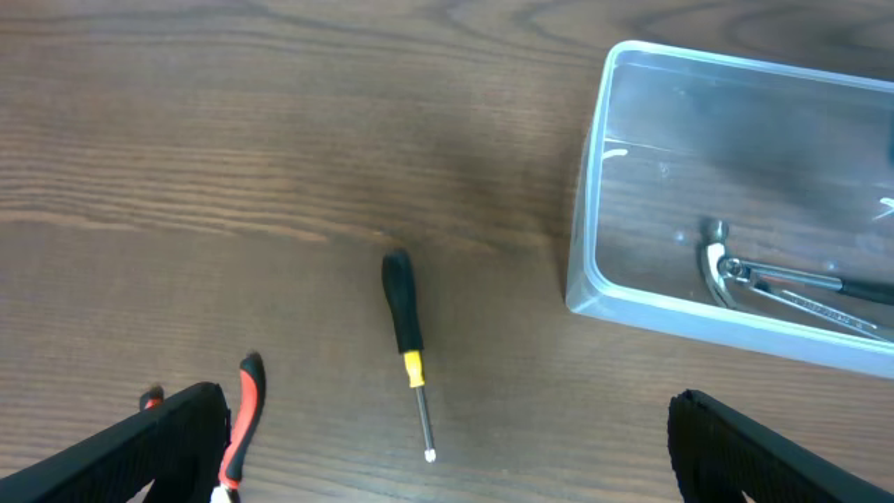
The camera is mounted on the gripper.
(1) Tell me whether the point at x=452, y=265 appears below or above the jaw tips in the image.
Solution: above
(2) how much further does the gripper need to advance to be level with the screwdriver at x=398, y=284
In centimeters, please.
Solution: 22.2
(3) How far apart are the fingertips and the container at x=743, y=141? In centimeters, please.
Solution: 40.5
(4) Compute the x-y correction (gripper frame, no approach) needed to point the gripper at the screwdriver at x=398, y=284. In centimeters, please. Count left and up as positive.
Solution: 3.8, -9.8
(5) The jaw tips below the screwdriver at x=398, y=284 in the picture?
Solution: yes
